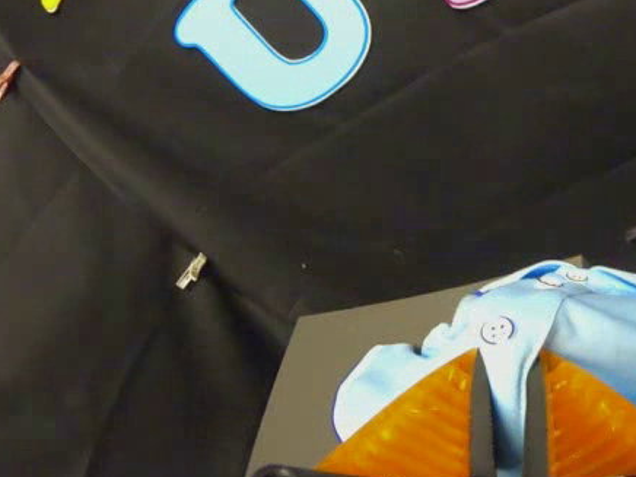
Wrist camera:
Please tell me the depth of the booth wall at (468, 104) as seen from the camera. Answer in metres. 0.715 metres
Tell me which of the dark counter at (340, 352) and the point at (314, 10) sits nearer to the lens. The dark counter at (340, 352)
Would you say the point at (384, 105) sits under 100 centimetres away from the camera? Yep
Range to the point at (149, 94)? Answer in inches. 35.3 inches
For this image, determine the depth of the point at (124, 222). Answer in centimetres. 109.8 centimetres
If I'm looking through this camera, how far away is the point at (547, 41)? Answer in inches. 22.8 inches
